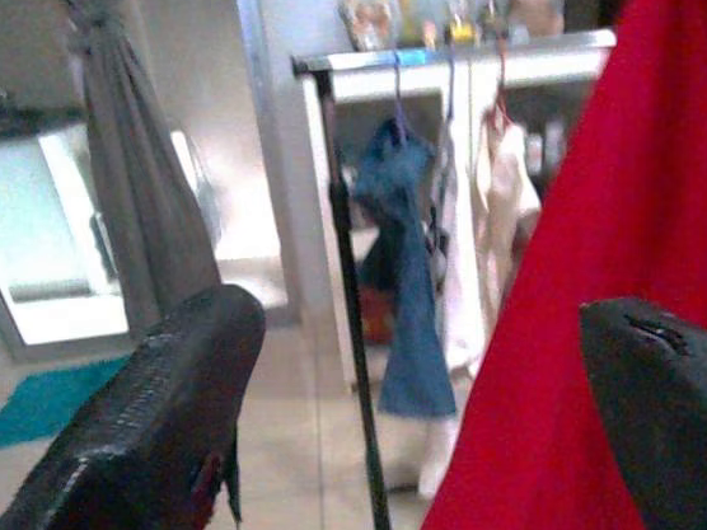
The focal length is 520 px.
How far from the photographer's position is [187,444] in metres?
0.07

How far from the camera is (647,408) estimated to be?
0.07 m

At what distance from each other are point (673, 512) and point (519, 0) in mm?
1303

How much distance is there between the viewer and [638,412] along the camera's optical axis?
7.7 centimetres

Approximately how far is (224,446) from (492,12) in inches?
51.04

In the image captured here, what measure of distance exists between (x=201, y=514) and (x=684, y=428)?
67mm

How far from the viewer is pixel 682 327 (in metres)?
0.08

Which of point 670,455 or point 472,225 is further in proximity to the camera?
point 472,225

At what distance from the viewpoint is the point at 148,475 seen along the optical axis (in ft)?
0.20

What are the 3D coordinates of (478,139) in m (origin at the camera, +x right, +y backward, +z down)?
(0.198, -0.813, -0.198)

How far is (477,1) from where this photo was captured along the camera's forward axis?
1.18m

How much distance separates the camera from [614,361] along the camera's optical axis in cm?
8.4

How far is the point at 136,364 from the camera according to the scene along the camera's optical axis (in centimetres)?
7.2

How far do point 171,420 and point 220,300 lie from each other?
2.9 cm

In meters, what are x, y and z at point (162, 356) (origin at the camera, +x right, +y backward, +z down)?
(-0.026, -0.072, 0.013)

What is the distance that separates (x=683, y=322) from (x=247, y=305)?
0.236 ft

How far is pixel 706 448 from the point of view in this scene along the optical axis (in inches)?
2.46

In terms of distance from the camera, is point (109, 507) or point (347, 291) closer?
point (109, 507)

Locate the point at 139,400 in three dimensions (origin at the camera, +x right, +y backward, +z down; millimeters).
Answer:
(-26, -64, 17)
